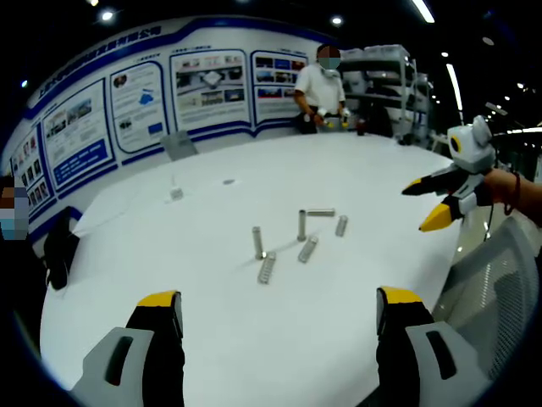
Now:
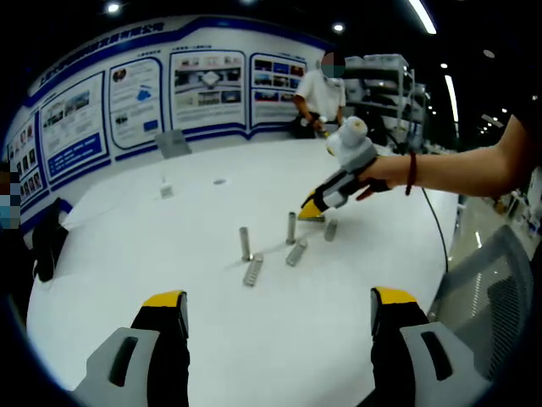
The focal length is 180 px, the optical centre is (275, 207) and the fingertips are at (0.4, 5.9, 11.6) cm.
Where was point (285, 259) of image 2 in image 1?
[297, 256]
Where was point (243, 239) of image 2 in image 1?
[256, 238]
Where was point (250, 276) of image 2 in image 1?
[263, 274]
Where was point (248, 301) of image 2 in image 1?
[261, 299]
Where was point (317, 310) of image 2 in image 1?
[328, 306]
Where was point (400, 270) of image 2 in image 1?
[408, 264]
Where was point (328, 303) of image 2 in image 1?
[338, 299]
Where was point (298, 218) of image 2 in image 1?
[308, 214]
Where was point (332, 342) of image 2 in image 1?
[342, 338]
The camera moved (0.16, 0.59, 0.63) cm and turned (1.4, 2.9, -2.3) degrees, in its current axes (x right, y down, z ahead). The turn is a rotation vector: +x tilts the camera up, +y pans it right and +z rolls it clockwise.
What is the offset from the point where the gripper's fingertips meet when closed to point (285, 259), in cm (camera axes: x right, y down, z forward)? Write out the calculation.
In image 1: (297, 256)
Lens distortion: small
With the camera's turn undone = (297, 256) rotated by (-1.4, -2.9, 2.3) degrees = (286, 261)
Disparity in y = 261 - 259 = 2 px, too small to triangulate
Estimated depth ≈ 26.3 cm
Right of the camera ≈ 1.6 cm
Down from the camera ≈ 7.9 cm
From the fingertips = (right, down, depth) - fingertips = (1.6, 7.9, 26.3) - (0.4, 5.9, 11.6) = (1.2, 2.0, 14.7) cm
Would the fingertips close on that exact spot? no
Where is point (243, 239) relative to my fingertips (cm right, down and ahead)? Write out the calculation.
In image 1: (256, 238)
Lens distortion: small
With the camera's turn undone = (256, 238) rotated by (-1.4, -2.9, 2.3) degrees = (245, 242)
Disparity in y = 242 - 239 = 3 px, too small to triangulate
Estimated depth ≈ 24.8 cm
Right of the camera = (x - centre x) * depth / focal length = (243 - 275) * 24.8 / 180 = -4.4 cm
Down from the camera = (y - centre y) * depth / focal length = (239 - 207) * 24.8 / 180 = 4.4 cm
From the fingertips = (right, down, depth) - fingertips = (-4.4, 4.4, 24.8) - (0.4, 5.9, 11.6) = (-4.8, -1.5, 13.2) cm
Would the fingertips close on that exact spot? no
